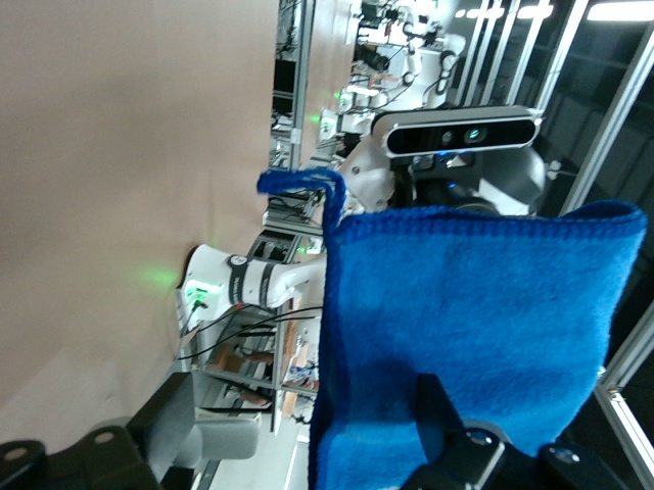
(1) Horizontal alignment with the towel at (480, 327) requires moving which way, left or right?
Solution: right
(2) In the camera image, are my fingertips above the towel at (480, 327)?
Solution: no
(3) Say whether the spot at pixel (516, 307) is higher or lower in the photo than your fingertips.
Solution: higher
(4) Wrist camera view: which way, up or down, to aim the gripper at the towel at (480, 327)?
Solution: up
